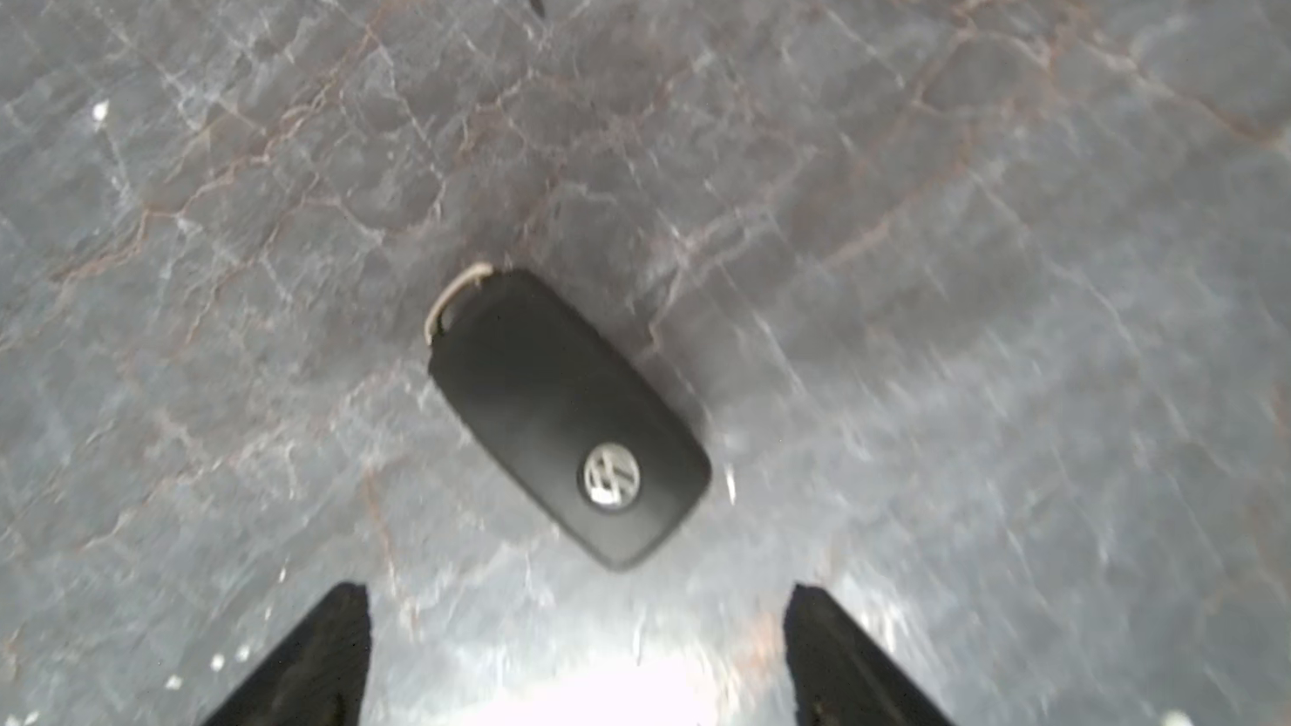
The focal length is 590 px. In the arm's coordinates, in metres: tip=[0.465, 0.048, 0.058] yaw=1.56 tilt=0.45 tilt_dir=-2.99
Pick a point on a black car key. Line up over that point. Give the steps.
Black car key: pixel (567, 413)
Going straight down, the gripper lands at: (599, 532)
Offset right in the picture ≈ -0.007 m
Offset up in the picture ≈ 0.023 m
Picture right, in the arm's axes = (cos(yaw), sin(yaw)) = (cos(1.56), sin(1.56)) = (0.011, 1.000)
Picture up, in the arm's axes = (-sin(yaw), cos(yaw)) = (-1.000, 0.011)
Move = offset right × picture right + offset up × picture up = -0.007 × (0.011, 1.000) + 0.023 × (-1.000, 0.011) = (-0.023, -0.007) m
New position = tip + move = (0.465, 0.048) + (-0.023, -0.007) = (0.442, 0.041) m
Distance to move = √((-0.023)² + (-0.007)²) = 0.024 m
Lined up to begin with (within 0.02 m)? 0.024 ≥ 0.02, so no
